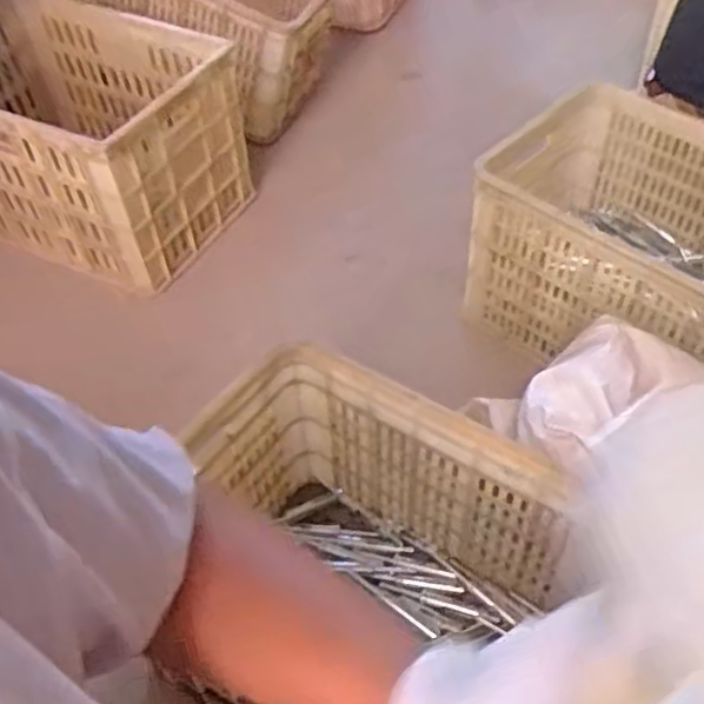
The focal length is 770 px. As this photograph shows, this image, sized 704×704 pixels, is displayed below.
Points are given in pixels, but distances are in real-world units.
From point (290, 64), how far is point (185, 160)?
0.351 metres

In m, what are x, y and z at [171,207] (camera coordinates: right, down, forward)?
(-0.320, -0.254, 1.440)

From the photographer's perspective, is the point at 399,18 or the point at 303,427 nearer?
the point at 303,427

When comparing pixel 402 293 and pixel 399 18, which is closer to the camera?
pixel 402 293

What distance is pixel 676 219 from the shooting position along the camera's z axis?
1376 millimetres

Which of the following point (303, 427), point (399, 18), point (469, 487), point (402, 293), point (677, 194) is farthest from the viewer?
point (399, 18)

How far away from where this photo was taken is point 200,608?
33.8cm

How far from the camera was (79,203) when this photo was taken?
1.390m

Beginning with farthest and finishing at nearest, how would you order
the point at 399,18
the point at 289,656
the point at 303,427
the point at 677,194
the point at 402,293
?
the point at 399,18 > the point at 402,293 > the point at 677,194 > the point at 303,427 > the point at 289,656

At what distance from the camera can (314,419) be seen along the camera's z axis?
102.2 cm

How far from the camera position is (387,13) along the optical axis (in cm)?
214.2

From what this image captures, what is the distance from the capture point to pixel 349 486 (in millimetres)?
1090

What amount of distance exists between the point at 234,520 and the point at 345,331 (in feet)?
4.441

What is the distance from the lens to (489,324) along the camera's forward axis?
1296 mm

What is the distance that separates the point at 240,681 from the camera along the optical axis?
0.328m

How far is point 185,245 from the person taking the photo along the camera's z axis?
150.0 centimetres

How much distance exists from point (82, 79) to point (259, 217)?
1.562 feet

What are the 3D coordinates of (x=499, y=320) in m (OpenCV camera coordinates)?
(0.247, -0.050, 1.280)

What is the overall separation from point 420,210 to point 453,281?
256 millimetres

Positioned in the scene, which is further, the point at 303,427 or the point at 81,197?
the point at 81,197

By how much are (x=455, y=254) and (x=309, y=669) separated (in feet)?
4.353

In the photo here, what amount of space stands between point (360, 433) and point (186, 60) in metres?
0.936

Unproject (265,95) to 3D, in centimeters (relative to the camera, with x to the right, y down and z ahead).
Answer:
(-17.4, -52.4, 166.6)
